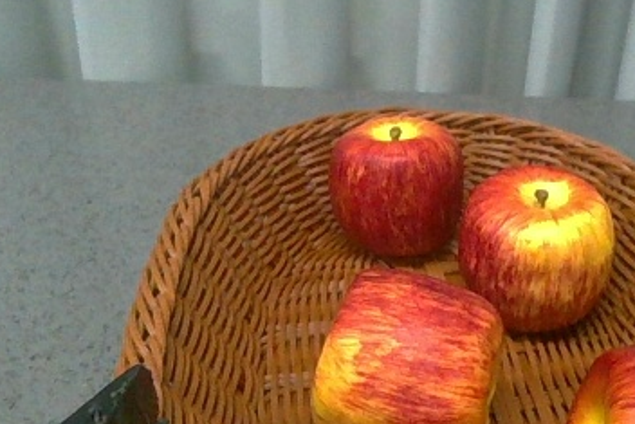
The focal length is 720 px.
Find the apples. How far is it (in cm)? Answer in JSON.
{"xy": [536, 246], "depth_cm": 29.8}
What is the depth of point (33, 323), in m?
0.35
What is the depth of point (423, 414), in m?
0.23
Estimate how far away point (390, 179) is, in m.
0.34
